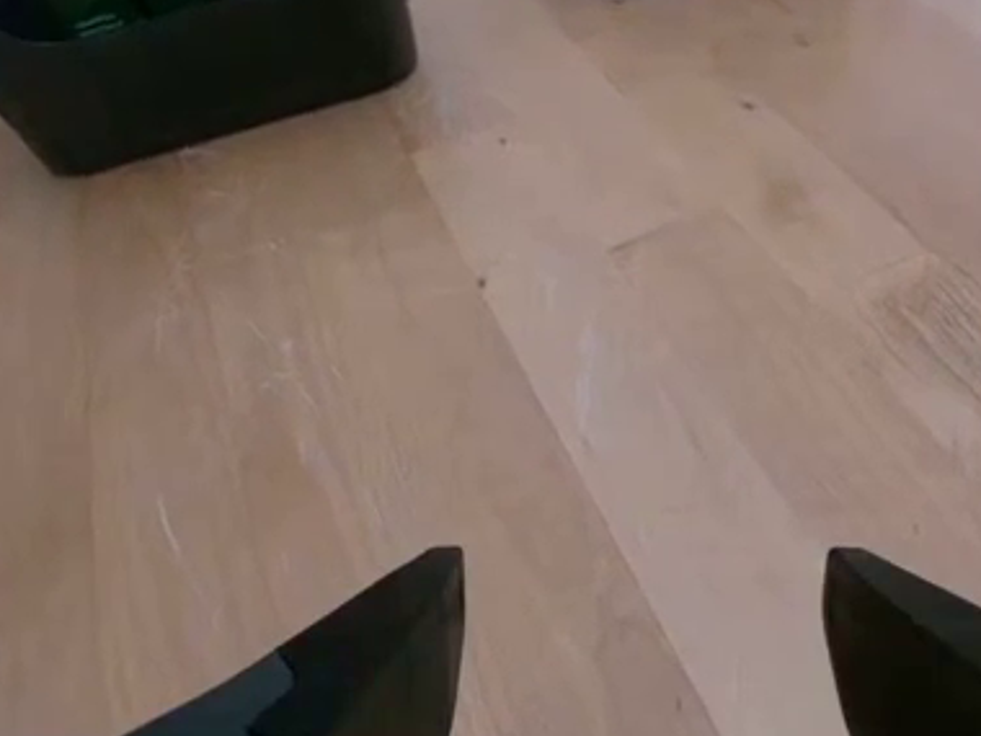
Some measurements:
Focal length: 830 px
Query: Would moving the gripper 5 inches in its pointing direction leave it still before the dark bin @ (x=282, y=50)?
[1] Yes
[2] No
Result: 1
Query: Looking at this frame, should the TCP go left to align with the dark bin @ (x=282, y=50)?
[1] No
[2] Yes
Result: 2
